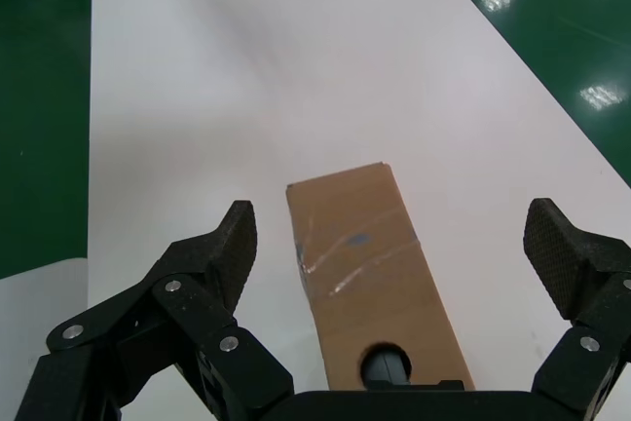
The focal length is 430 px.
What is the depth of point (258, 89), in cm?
56.9
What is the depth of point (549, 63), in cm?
151.0
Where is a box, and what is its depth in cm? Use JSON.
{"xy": [376, 304], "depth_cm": 16.6}
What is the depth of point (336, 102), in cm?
55.0
